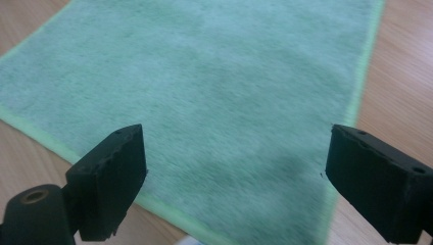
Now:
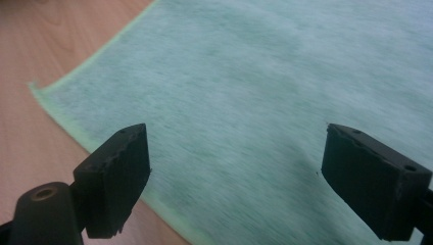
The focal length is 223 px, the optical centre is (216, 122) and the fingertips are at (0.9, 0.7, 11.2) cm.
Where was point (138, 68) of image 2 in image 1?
[61, 53]
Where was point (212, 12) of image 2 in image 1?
[130, 2]
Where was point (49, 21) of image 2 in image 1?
out of view
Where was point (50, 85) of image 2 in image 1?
out of view
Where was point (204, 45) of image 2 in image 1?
[122, 29]
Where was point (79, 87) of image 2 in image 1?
[3, 74]
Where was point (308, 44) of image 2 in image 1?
[210, 21]
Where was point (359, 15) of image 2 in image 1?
out of view
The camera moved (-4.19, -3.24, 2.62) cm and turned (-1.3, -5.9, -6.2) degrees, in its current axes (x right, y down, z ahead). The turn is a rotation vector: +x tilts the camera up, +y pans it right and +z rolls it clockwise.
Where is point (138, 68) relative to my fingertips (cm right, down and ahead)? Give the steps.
Match in image 1: (61, 53)
Lens distortion: small
Corrected for the turn = (61, 53) rotated by (1.3, 5.9, 6.2) degrees = (100, 37)
Disparity in x = 100 - 138 = -38 px
Pixels from centre = 100 - 216 = -116 px
Depth = (focal length * move right - pixels from centre * move ahead) / disparity = (223 * (-4.19) - (-116) * 2.62) / (-38) = (-934.37 - (-303.92)) / (-38) = -630.45 / (-38) = 16.6 cm
Right of the camera = (x - centre x) * depth / focal length = (138 - 216) * 16.6 / 223 = -5.8 cm
Down from the camera = (y - centre y) * depth / focal length = (68 - 122) * 16.6 / 223 = -4.0 cm
From the fingertips = (right, down, depth) - fingertips = (-5.8, -4.0, 16.6) - (0.9, 0.7, 11.2) = (-6.7, -4.7, 5.4) cm
Between the fingers? no
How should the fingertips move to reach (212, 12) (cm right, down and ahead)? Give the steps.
Match in image 1: (130, 2)
Lens distortion: small
Corrected for the turn = (130, 2) rotated by (1.3, 5.9, 6.2) degrees = (168, -8)
Disparity in x = 168 - 212 = -44 px
Pixels from centre = 168 - 216 = -48 px
Depth = (focal length * move right - pixels from centre * move ahead) / disparity = (223 * (-4.19) - (-48) * 2.62) / (-44) = (-934.37 - (-125.76)) / (-44) = -808.61 / (-44) = 18.4 cm
Right of the camera = (x - centre x) * depth / focal length = (212 - 216) * 18.4 / 223 = -0.3 cm
Down from the camera = (y - centre y) * depth / focal length = (12 - 122) * 18.4 / 223 = -9.1 cm
From the fingertips = (right, down, depth) - fingertips = (-0.3, -9.1, 18.4) - (0.9, 0.7, 11.2) = (-1.2, -9.8, 7.2) cm
Between the fingers? no
